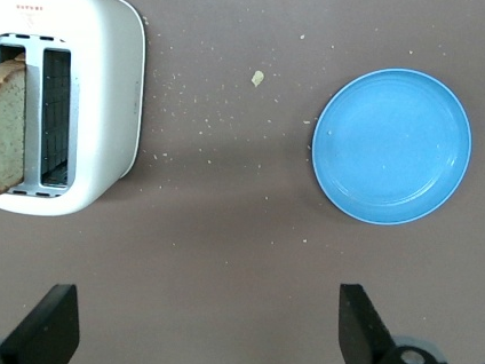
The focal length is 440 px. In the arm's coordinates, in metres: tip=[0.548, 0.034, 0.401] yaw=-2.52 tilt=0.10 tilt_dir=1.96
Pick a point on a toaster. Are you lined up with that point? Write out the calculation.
Toaster: at (80, 36)
Where the gripper would land: (237, 114)
Error right in the picture ≈ -0.133 m
Error up in the picture ≈ 0.100 m
Picture right, in the arm's axes = (cos(yaw), sin(yaw)) = (cos(-2.52), sin(-2.52)) = (-0.813, -0.582)
Picture up, in the arm's axes = (-sin(yaw), cos(yaw)) = (0.582, -0.813)
Move = error right * picture right + error up * picture up = -0.133 * (-0.813, -0.582) + 0.100 * (0.582, -0.813) = (0.166, -0.004) m
New position = tip + move = (0.548, 0.034) + (0.166, -0.004) = (0.714, 0.030) m
Length of the move = sqrt(0.166^2 + (-0.004)^2) = 0.166 m
Lined up (within 0.02 m)? 0.166 >= 0.02, so no
